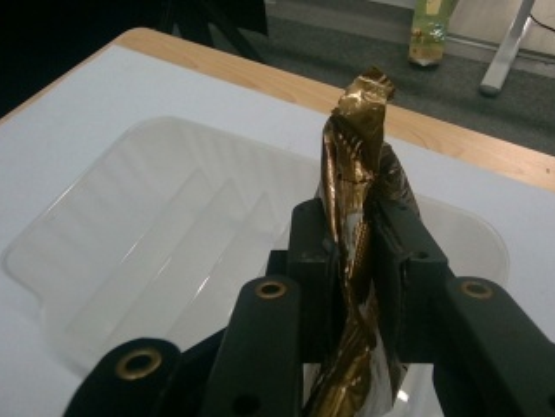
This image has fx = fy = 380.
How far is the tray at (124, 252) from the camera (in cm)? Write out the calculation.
Real span ≈ 20.0 cm
Edges: (52, 346), (263, 144)
Apparent span = sqrt((263 - 52)^2 + (346 - 144)^2) = 292 px
Depth = focal length * real span / apparent span = 380 * 20.0 / 292 = 26.0 cm
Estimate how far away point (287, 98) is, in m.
0.410
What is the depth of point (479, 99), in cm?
134.5
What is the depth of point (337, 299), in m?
0.084
